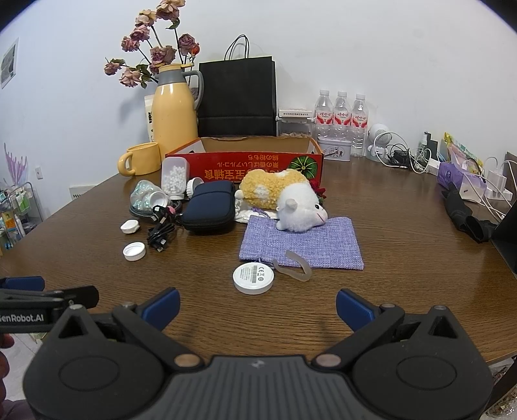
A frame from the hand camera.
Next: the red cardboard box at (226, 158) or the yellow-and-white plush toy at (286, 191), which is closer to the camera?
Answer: The yellow-and-white plush toy is nearer.
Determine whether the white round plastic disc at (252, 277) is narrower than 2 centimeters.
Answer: Nope.
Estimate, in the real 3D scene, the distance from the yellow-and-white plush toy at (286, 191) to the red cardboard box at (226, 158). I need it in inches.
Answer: They're about 8 inches apart.
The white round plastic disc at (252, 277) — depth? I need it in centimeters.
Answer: Close to 24 centimeters.
